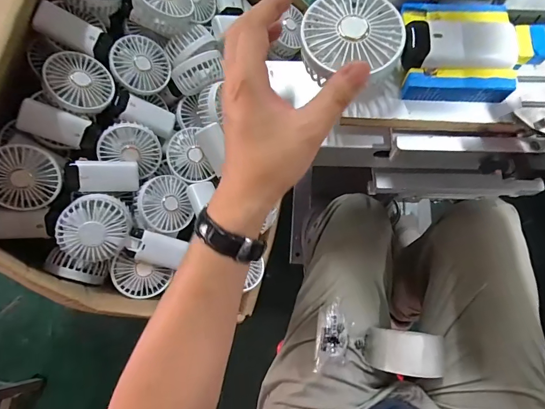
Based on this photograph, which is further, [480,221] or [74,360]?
[74,360]

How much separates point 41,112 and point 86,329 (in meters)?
0.95

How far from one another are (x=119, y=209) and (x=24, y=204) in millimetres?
126

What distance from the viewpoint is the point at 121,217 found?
0.52 meters

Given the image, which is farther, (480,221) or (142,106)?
(142,106)

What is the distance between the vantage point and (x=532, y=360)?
16.42 inches

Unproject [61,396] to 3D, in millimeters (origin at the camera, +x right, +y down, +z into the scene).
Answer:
(-653, 599, 1157)

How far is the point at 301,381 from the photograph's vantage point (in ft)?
1.52

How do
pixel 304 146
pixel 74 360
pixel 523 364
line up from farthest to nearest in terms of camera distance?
pixel 74 360, pixel 523 364, pixel 304 146

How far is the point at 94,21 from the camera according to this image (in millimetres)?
581

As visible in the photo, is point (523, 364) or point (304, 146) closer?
point (304, 146)

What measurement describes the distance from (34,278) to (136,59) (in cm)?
35.2

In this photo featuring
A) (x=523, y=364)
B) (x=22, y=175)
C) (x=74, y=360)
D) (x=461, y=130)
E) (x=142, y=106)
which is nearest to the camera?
(x=461, y=130)

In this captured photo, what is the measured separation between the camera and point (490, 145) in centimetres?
32.4

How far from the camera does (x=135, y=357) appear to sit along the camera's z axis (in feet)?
0.98

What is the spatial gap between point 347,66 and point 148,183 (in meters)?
0.38

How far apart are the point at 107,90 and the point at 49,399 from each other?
1040mm

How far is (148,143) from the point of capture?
56.6 centimetres

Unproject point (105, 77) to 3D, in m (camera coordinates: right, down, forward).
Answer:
(-0.249, -0.194, 0.552)

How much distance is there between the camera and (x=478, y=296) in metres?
0.43

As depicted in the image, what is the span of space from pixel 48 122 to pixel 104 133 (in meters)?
0.07

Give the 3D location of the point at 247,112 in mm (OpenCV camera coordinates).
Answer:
(-18, -68, 261)

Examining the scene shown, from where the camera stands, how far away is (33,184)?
20.04 inches
